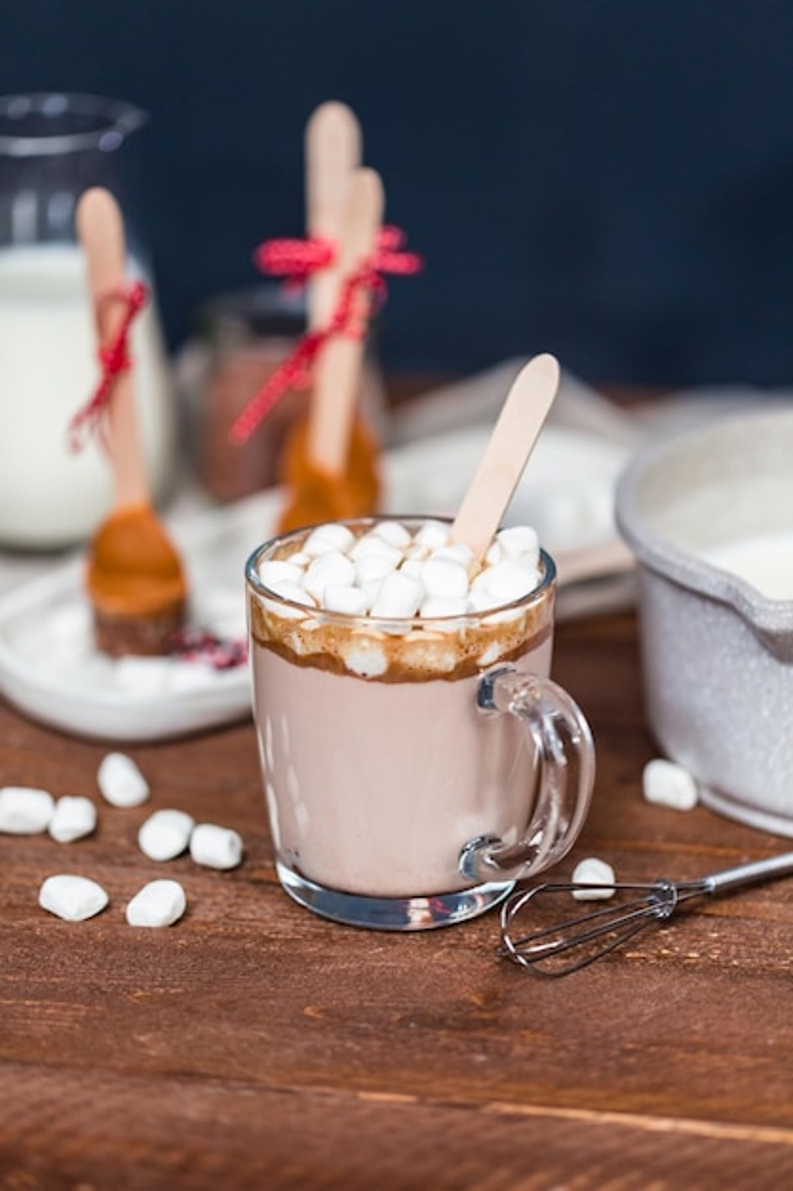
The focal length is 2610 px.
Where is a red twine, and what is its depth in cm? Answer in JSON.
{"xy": [341, 316], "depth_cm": 86.2}
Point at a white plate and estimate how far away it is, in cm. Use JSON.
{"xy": [539, 495], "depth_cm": 96.3}
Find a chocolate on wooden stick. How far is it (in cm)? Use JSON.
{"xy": [134, 522], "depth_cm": 85.0}
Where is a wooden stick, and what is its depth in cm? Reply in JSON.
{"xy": [107, 324], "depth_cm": 82.3}
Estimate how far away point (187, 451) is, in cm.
104.1
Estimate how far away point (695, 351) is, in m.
1.124
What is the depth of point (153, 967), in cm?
70.9
